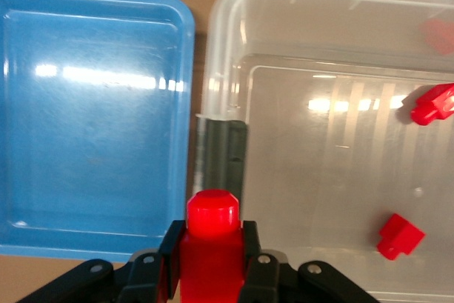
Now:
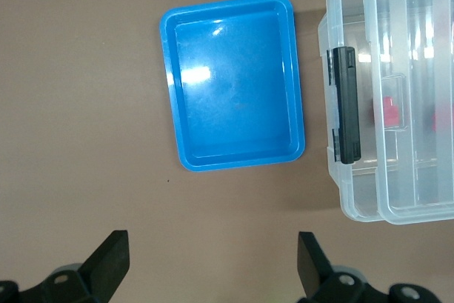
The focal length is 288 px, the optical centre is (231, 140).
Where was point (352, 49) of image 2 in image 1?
[244, 126]
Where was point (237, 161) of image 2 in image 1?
[72, 247]
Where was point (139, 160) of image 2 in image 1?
out of view
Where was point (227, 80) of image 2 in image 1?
[81, 116]
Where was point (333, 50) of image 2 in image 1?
[207, 122]
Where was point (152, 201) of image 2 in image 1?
out of view
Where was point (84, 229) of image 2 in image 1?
out of view
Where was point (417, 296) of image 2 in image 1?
on the gripper
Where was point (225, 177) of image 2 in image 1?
[56, 264]
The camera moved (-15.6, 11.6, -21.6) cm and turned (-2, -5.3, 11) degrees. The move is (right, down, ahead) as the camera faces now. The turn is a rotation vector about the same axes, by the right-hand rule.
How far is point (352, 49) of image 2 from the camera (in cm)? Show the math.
Match in image 1: (244, 126)
Lens distortion: small
Without the rotation = (244, 126) rotated by (2, 5.3, -11) degrees = (267, 111)
Shift in x = 267 − 352 = -85 px
Pixels from centre = 267 − 231 = 36 px
Depth = (focal length × move right − pixels from centre × move ahead) ÷ shift = (288 × (-15.6) − 36 × (-21.6)) ÷ (-85) = (-4492.8 − (-777.6)) ÷ (-85) = -3715.2 ÷ (-85) = 43.7 cm
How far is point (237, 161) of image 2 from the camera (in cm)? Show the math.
Match in image 1: (72, 247)
Lens distortion: small
Without the rotation = (72, 247) rotated by (2, 5.3, -11) degrees = (128, 256)
Shift in x = 128 − 237 = -109 px
Pixels from centre = 128 − 231 = -103 px
Depth = (focal length × move right − pixels from centre × move ahead) ÷ shift = (288 × (-15.6) − (-103) × (-21.6)) ÷ (-109) = (-4492.8 − 2224.8) ÷ (-109) = -6717.6 ÷ (-109) = 61.6 cm
